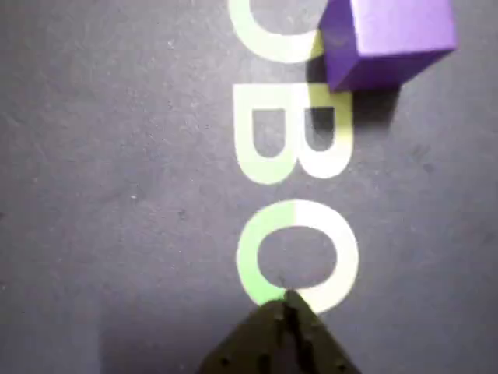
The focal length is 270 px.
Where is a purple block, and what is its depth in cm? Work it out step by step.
Position in the image: (387, 40)
Edge pixels: (323, 46), (456, 40)
Size in the image = sqrt((456 - 323)**2 + (46 - 40)**2) = 133 px
Real size ~ 3.1 cm
Depth = focal length * real size / size in the image = 270 * 3.1 / 133 = 6.3 cm
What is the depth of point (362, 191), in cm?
8.1
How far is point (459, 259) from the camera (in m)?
0.082
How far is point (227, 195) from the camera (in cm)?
8.1
